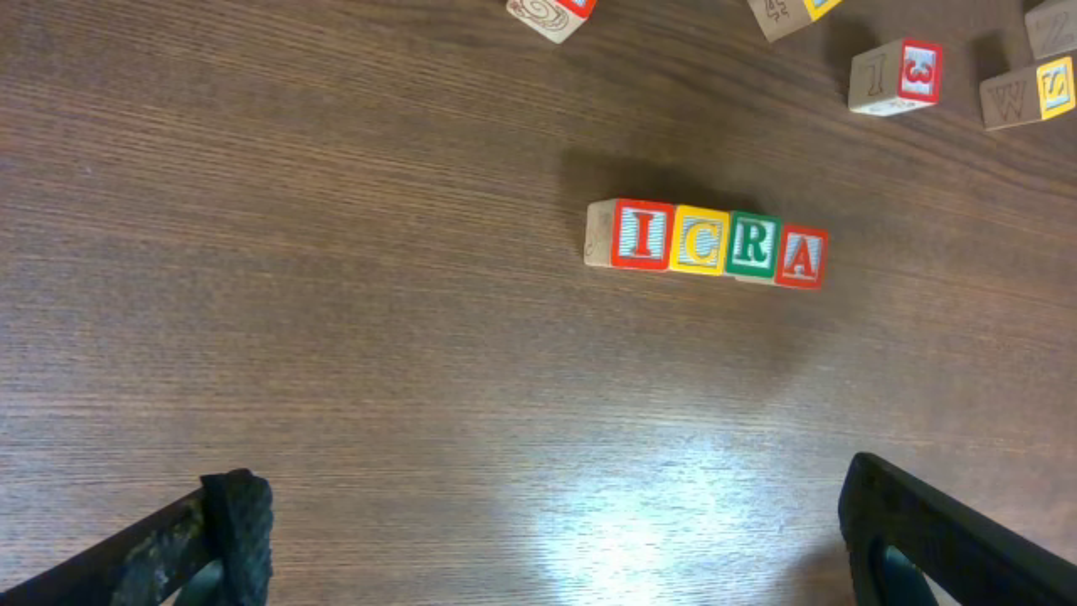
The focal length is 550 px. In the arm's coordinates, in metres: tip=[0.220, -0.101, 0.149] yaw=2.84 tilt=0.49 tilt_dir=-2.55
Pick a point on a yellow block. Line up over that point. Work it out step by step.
Yellow block: pixel (700, 226)
Spot straight below the gripper: (425, 349)
Error right in the image ≈ 0.123 m
Error up in the image ≈ 0.057 m
Image right, in the arm's axes = (cos(yaw), sin(yaw)) = (cos(2.84), sin(2.84)) = (-0.955, 0.297)
Image up, in the arm's axes = (-sin(yaw), cos(yaw)) = (-0.297, -0.955)
Move = error right * image right + error up * image up = 0.123 * (-0.955, 0.297) + 0.057 * (-0.297, -0.955) = (-0.134, -0.018) m
Goal = tip + move = (0.220, -0.101) + (-0.134, -0.018) = (0.086, -0.119) m
Length of the move = sqrt((-0.134)^2 + (-0.018)^2) = 0.135 m
Lined up before moving (within 0.02 m)? 0.135 >= 0.02, so no
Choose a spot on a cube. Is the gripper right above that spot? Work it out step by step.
Cube: pixel (1027, 98)
Spot straight below the gripper: (425, 349)
Error right in the image ≈ 0.354 m
Error up in the image ≈ 0.139 m
Image right, in the arm's axes = (cos(yaw), sin(yaw)) = (cos(2.84), sin(2.84)) = (-0.955, 0.297)
Image up, in the arm's axes = (-sin(yaw), cos(yaw)) = (-0.297, -0.955)
Move = error right * image right + error up * image up = 0.354 * (-0.955, 0.297) + 0.139 * (-0.297, -0.955) = (-0.379, -0.028) m
Goal = tip + move = (0.220, -0.101) + (-0.379, -0.028) = (-0.159, -0.129) m
Length of the move = sqrt((-0.379)^2 + (-0.028)^2) = 0.380 m
Lined up (within 0.02 m)? 0.380 >= 0.02, so no
